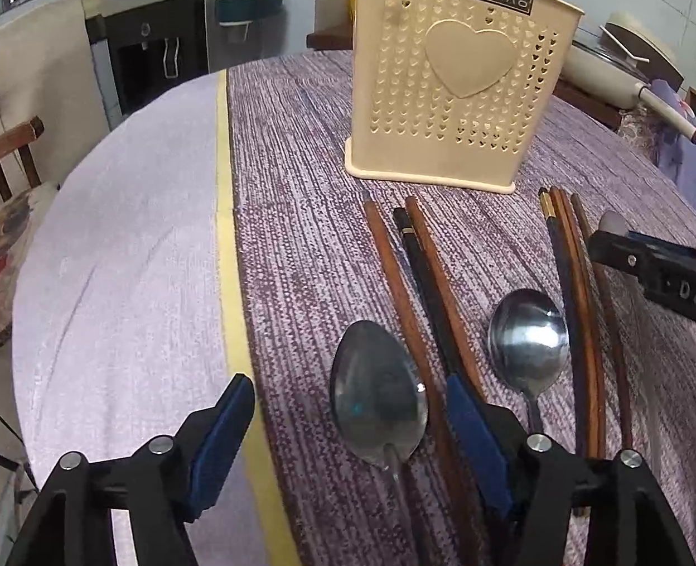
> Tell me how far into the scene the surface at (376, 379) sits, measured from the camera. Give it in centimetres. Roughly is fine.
roughly 12 cm
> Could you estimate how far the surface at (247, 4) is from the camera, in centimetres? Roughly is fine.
roughly 52 cm
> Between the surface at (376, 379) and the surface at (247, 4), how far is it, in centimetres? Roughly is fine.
roughly 77 cm
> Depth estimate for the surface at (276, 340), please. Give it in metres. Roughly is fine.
roughly 0.15 m
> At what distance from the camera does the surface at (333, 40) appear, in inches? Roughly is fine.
roughly 26 in
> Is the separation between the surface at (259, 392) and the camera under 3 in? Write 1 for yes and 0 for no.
0
